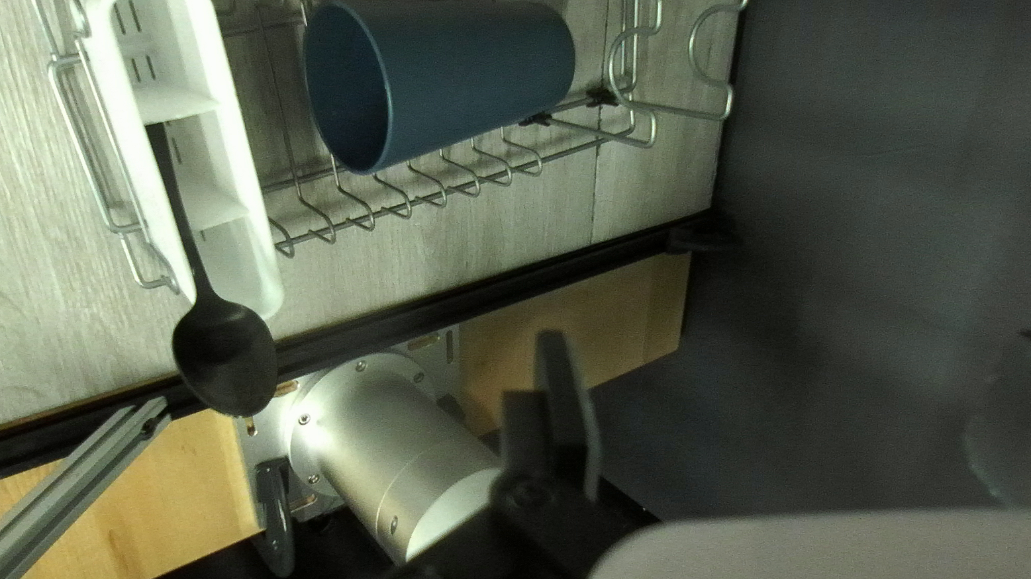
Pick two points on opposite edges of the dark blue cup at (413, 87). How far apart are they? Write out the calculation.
True span ≈ 15.8 cm
Endpoints: (306, 87), (569, 87)
Span in the image = 569 − 306 = 263 px
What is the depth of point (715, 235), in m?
0.676
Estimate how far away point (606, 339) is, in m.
0.700
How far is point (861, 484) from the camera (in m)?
0.692
